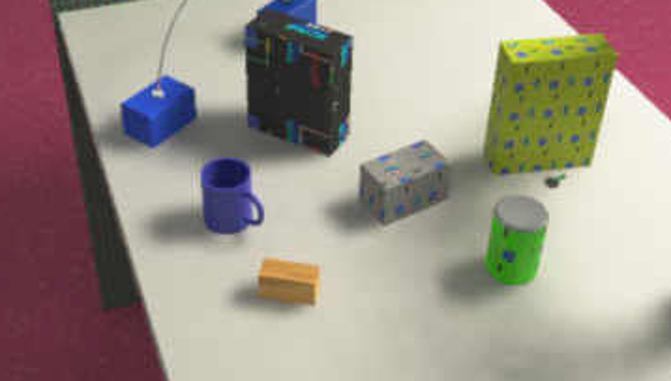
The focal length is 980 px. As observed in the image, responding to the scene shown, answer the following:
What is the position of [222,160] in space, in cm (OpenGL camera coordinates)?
(-16.6, 4.5, -143.0)

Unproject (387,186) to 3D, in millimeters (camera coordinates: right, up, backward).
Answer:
(75, 6, -1410)

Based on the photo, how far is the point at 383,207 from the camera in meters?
1.432

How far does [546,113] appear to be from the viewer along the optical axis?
1482mm

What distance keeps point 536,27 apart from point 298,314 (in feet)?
2.855

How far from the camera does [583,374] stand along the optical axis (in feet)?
4.132

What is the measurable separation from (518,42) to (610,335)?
0.445 metres

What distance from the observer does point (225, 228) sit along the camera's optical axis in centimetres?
142.4

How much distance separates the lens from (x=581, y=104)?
58.37 inches

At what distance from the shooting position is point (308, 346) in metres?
1.282

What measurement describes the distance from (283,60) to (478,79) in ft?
1.385

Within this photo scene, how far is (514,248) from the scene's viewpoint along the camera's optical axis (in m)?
1.321

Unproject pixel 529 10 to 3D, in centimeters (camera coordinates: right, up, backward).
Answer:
(39.0, 36.2, -194.1)

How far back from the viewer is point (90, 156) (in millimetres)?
2128

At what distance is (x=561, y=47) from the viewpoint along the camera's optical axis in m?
1.441
